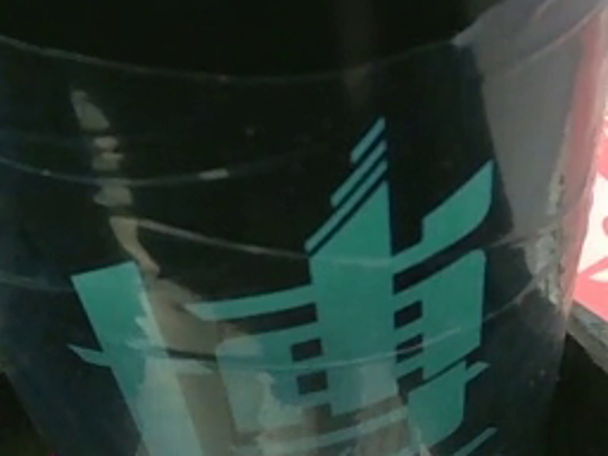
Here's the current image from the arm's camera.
[request] how far is the point at (46, 138) from the tube located at (281, 84) in real life
[cm]
[reply] Around 1.7 cm, point to point.
[request] nearer the camera? the tube located at (281, 84) or the point at (419, 400)
[reply] The tube located at (281, 84) is nearer.
[request] Depth of the point at (162, 24) from the viewer in cm?
[reply] 6.4 cm from the camera.
